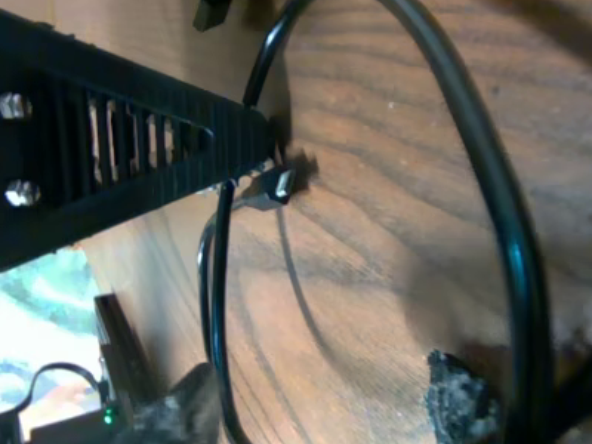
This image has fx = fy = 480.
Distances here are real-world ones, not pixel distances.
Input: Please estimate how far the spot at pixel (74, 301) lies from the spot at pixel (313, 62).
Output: 86.3 centimetres.
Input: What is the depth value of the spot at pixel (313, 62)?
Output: 12.6 centimetres.
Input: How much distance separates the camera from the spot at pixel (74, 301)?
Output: 86.9 centimetres.
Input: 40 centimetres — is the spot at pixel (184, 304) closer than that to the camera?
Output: Yes.
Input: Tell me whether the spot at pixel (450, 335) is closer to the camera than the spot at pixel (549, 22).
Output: No.
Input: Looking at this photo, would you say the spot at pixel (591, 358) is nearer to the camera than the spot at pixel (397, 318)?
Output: Yes.
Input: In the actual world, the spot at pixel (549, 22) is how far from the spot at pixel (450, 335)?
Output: 5.7 centimetres.
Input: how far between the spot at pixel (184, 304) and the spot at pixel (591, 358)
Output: 23.3 centimetres.
